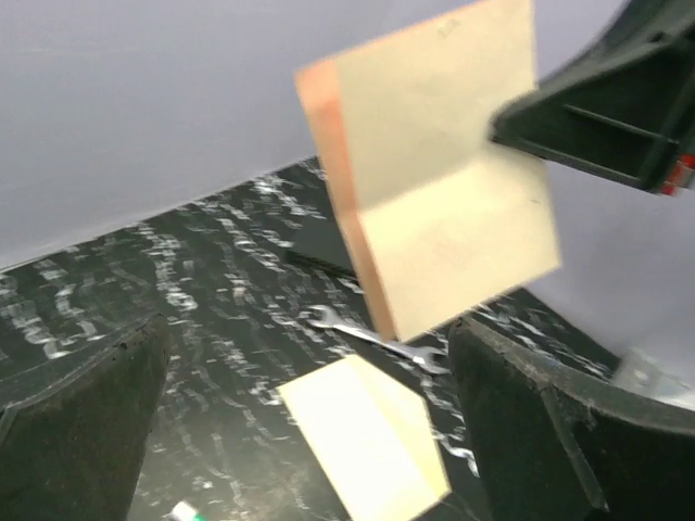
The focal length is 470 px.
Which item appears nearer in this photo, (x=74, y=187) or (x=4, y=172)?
(x=4, y=172)

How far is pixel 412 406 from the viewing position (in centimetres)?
66.5

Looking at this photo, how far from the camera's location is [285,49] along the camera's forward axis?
31.33 inches

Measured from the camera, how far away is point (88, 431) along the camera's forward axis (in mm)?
92

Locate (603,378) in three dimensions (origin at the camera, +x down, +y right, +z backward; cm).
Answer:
(19.7, 42.6, -80.8)

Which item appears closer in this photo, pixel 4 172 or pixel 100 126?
pixel 4 172

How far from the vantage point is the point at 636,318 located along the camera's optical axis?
0.85 m

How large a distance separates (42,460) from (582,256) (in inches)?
36.06

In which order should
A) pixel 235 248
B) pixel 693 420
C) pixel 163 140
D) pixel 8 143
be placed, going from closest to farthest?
pixel 693 420, pixel 8 143, pixel 163 140, pixel 235 248

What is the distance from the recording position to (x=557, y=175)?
83.2 centimetres

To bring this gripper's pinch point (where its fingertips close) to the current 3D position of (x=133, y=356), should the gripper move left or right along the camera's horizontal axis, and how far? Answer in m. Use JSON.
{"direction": "left", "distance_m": 0.042}

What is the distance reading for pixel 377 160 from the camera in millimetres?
205

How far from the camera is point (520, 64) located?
217 mm

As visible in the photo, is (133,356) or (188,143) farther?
(188,143)

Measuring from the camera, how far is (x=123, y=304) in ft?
2.12

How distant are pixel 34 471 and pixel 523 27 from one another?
9.14 inches

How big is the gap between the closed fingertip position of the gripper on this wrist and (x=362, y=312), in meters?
0.62

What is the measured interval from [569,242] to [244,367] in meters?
0.61

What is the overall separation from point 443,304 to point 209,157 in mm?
676

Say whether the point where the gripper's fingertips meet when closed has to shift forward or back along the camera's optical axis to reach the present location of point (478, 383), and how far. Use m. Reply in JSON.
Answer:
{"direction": "back", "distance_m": 0.025}

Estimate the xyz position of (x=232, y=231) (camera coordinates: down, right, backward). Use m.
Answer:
(-0.050, -0.199, -0.804)

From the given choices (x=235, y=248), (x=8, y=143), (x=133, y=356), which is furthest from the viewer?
(x=235, y=248)

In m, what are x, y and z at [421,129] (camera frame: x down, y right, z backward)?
(-0.057, 0.032, -0.207)

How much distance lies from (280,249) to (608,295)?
0.59 meters

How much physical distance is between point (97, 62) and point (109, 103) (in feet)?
0.19

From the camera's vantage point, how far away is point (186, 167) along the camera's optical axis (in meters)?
0.79

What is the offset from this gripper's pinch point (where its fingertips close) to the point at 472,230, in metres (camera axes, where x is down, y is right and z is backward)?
(-0.034, 0.074, -0.088)
